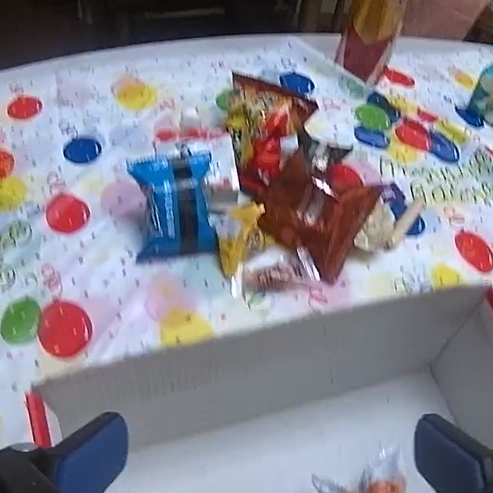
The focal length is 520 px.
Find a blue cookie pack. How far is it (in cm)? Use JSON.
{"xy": [177, 204], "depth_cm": 38.9}
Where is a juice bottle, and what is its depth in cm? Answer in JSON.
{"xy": [376, 11], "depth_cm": 53.8}
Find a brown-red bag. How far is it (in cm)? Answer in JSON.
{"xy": [320, 221], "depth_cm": 41.7}
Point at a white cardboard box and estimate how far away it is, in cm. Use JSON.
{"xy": [257, 376], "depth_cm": 30.2}
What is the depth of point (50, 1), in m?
2.038
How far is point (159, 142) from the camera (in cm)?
44.2
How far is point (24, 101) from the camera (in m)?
0.503
